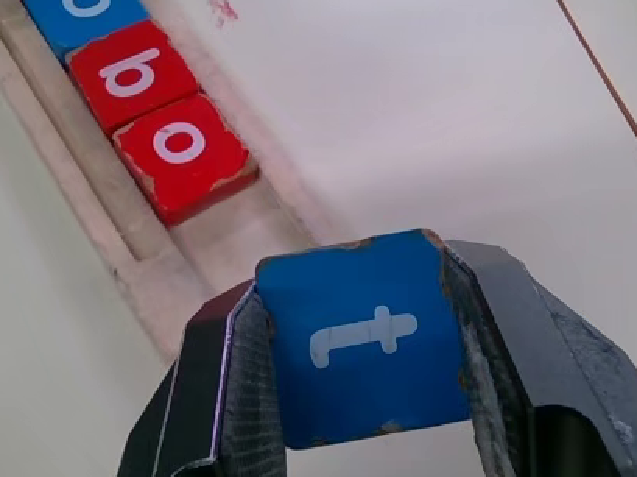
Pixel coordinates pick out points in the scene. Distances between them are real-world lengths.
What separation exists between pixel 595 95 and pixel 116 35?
0.16m

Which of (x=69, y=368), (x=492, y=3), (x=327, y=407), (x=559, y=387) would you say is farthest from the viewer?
(x=492, y=3)

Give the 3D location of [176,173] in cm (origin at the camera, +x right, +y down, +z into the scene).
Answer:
(-3.8, -1.7, 16.5)

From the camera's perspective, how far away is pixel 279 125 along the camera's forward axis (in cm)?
18.6

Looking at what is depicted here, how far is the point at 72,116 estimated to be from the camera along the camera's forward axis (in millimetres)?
170

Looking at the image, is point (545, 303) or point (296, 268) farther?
point (296, 268)

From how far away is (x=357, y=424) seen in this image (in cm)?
9.6

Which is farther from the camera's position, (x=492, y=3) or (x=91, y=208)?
(x=492, y=3)

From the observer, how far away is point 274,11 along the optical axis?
0.678ft

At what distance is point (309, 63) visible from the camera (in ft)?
0.66

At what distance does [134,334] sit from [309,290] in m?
0.07

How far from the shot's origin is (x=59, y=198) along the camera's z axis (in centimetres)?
16.5

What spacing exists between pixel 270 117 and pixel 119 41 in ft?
0.16

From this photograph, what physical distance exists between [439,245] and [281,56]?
0.390 ft

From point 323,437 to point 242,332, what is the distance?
2.5 centimetres

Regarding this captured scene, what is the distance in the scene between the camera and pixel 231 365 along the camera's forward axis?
0.239ft

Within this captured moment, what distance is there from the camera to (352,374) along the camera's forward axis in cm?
9.6

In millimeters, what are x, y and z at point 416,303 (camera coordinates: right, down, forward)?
(16, 10, 98)

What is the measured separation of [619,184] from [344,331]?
146 millimetres

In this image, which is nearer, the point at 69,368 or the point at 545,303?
the point at 545,303

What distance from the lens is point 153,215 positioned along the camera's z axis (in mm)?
163

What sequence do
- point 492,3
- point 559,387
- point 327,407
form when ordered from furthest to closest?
point 492,3, point 327,407, point 559,387

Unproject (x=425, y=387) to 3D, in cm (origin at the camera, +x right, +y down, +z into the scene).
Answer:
(1.7, 2.3, 9.5)
